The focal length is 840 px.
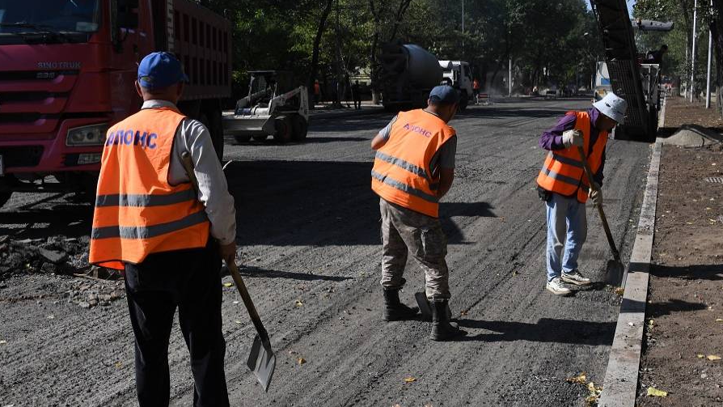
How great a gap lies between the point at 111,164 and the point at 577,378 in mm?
2961

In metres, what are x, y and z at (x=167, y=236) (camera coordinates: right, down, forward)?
(-0.85, 0.14, 3.66)

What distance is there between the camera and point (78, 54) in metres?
8.19

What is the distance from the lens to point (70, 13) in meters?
8.32

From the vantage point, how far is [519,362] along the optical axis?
528 cm

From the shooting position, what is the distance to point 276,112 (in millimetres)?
21208

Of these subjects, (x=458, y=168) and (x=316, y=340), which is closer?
(x=316, y=340)

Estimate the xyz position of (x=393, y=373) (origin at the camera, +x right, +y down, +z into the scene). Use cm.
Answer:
(19, 101, 502)

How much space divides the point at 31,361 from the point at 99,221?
1.81 metres

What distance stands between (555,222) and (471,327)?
133 cm

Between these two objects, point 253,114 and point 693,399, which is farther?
point 253,114

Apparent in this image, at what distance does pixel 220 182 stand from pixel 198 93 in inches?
326

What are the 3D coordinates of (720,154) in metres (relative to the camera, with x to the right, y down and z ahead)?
(7.57, -1.04, 17.88)

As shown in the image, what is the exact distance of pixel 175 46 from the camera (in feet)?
33.8

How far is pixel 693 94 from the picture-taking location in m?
46.4

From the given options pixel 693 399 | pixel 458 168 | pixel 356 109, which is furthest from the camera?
pixel 356 109

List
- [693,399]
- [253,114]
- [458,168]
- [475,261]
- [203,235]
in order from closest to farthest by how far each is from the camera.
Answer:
1. [203,235]
2. [693,399]
3. [475,261]
4. [458,168]
5. [253,114]

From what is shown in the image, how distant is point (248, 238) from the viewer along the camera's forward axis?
8.97 m

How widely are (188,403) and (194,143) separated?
1.65 m

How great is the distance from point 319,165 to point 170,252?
12.0 m

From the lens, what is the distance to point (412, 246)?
5.63 meters

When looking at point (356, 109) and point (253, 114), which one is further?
point (356, 109)

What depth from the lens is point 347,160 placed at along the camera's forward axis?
16.5m
